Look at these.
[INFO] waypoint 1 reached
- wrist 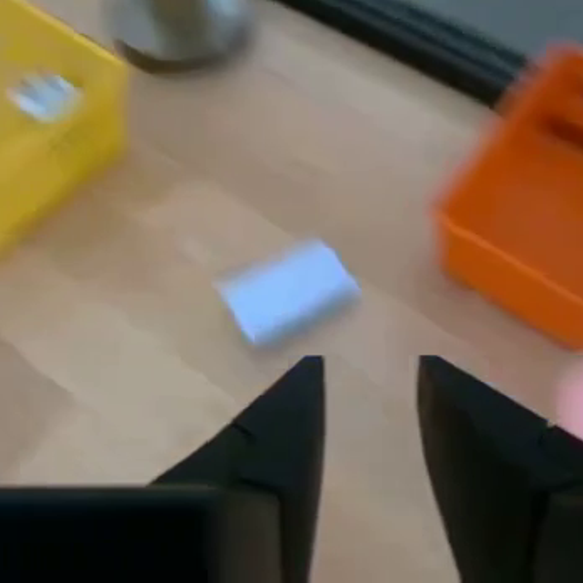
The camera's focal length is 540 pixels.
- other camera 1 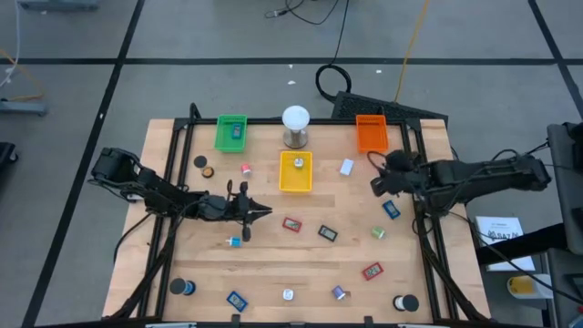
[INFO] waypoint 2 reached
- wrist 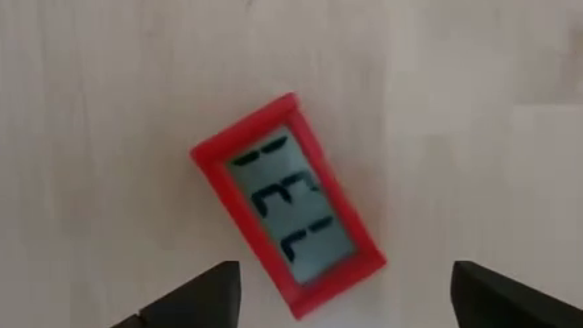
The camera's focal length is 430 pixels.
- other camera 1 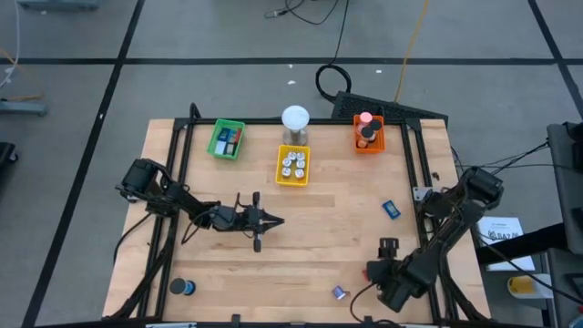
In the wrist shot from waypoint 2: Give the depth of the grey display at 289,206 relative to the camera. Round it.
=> 14 cm
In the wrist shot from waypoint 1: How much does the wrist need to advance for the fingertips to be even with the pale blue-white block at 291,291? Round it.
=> 17 cm
